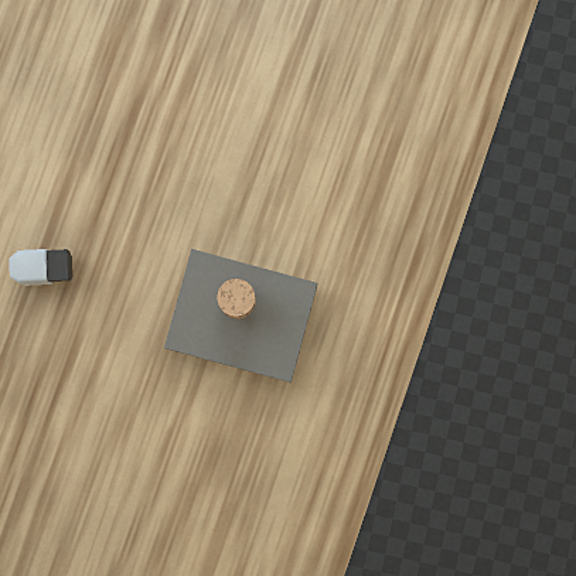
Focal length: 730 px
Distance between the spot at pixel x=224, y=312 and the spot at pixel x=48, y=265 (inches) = 4.4
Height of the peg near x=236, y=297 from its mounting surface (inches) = 0.9
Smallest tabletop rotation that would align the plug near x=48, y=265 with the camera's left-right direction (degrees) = 3
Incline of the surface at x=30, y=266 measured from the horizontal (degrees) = 0
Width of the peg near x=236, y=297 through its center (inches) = 0.8
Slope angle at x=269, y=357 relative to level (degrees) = 0
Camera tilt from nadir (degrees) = 7
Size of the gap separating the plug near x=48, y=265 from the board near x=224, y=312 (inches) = 2.6
